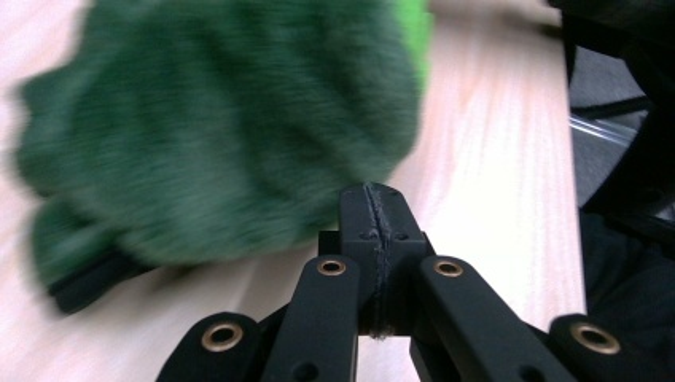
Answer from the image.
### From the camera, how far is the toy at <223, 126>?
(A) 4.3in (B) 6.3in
A

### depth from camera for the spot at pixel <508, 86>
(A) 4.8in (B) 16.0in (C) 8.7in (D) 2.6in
C

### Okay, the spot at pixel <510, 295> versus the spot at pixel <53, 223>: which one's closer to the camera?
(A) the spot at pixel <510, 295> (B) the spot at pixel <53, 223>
B

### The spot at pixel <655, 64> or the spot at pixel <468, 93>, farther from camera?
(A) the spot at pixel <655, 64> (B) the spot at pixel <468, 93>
A

